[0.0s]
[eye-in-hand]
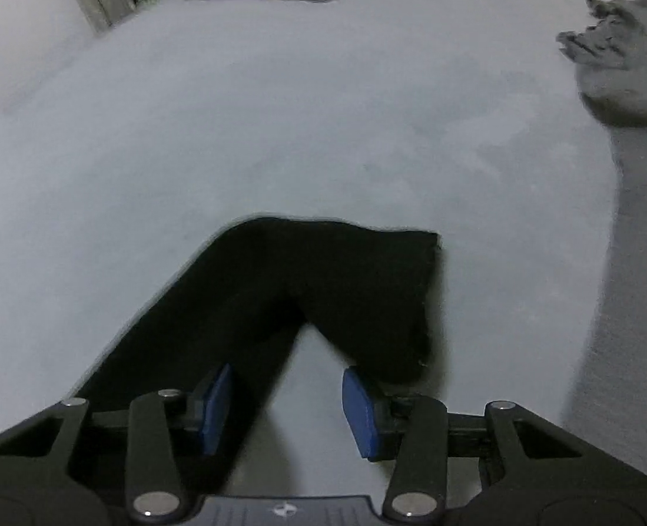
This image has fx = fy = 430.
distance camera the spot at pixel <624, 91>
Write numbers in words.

Twenty-one centimetres.

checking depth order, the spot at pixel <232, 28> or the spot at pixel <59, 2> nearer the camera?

The spot at pixel <232, 28>.

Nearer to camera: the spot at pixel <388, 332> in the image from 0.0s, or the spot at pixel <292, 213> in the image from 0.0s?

The spot at pixel <388, 332> in the image from 0.0s.

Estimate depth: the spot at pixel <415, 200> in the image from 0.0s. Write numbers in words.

Twenty-one centimetres.

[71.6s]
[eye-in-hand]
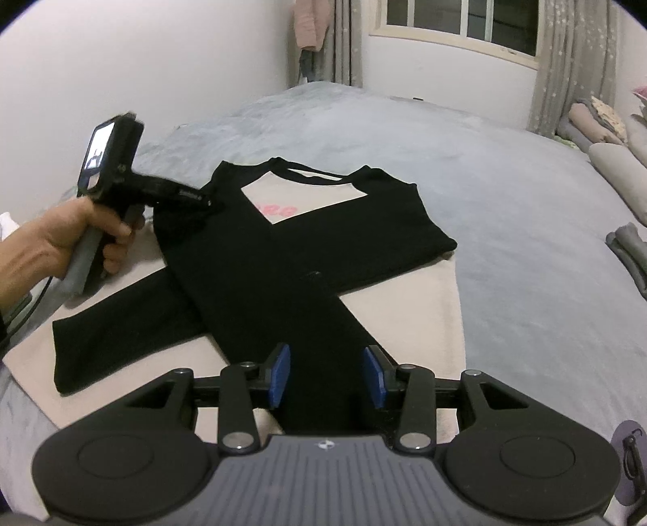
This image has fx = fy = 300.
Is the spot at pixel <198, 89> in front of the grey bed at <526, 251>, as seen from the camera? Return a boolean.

False

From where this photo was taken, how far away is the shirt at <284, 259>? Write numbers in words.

Twenty-eight centimetres.

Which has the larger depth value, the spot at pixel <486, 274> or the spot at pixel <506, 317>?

The spot at pixel <486, 274>.

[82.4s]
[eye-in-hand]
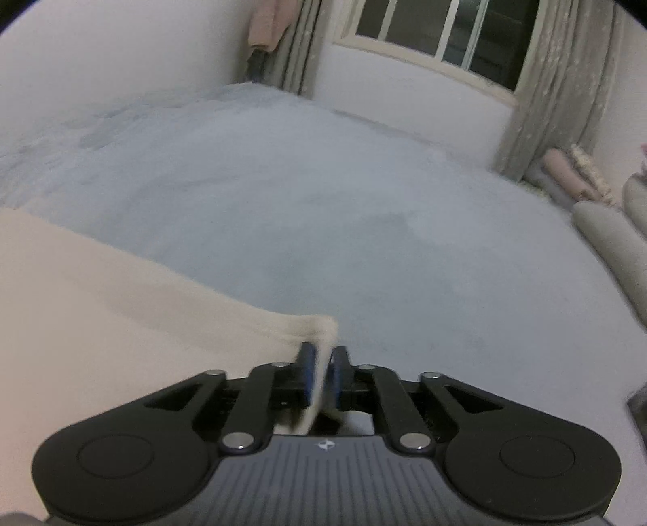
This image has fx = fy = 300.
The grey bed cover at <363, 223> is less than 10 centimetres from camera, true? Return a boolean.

False

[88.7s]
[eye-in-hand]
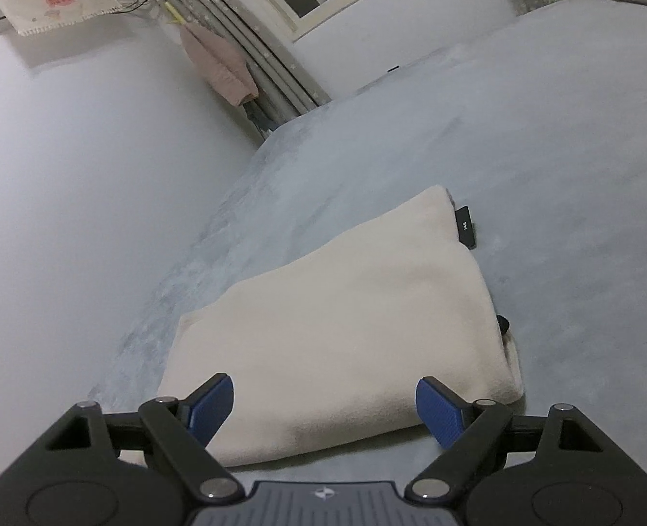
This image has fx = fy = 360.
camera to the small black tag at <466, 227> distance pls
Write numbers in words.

Twenty-seven centimetres.

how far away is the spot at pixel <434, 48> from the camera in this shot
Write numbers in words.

One hundred ninety-one centimetres.

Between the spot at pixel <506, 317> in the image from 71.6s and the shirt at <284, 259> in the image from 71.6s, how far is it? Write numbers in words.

Twenty-one centimetres.

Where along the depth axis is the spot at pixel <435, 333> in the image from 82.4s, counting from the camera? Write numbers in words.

Twenty centimetres.

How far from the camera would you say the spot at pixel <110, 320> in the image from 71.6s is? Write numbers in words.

Twenty-two centimetres.

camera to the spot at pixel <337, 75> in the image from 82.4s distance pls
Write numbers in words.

One hundred eighty-two centimetres.

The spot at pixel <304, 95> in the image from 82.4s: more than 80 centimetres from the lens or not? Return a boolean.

True

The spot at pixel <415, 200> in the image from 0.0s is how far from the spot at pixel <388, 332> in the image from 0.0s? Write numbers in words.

Nine centimetres.

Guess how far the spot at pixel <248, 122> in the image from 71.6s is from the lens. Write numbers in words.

Seventy-four centimetres.

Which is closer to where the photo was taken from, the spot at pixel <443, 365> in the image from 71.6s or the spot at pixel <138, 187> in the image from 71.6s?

The spot at pixel <443, 365> in the image from 71.6s.

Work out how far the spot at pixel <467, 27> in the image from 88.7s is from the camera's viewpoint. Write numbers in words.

One hundred seventy-six centimetres.

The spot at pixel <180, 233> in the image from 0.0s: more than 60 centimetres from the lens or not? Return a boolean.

False

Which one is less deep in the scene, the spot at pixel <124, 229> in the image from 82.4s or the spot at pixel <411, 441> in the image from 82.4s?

The spot at pixel <411, 441> in the image from 82.4s.

